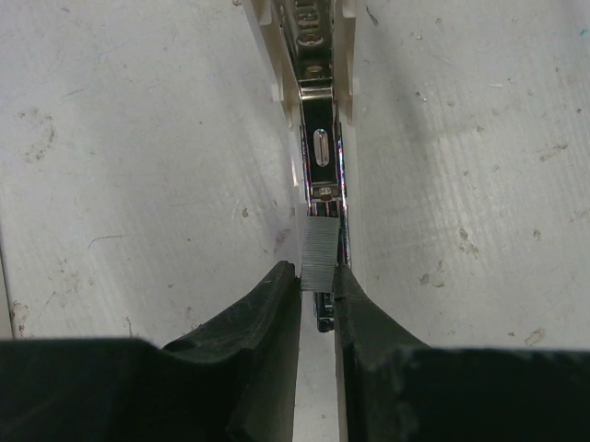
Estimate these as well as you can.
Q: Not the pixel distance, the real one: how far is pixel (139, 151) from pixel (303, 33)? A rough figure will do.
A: Estimated: 11 cm.
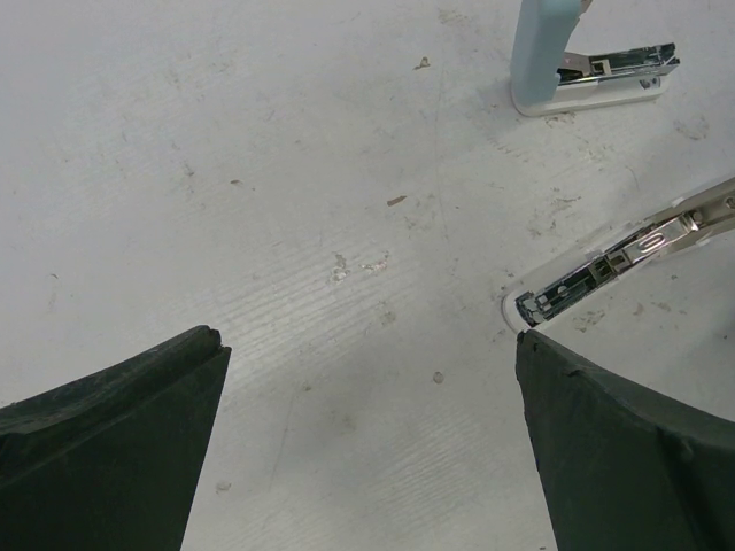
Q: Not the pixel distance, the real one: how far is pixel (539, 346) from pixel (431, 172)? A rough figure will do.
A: Estimated: 20 cm.
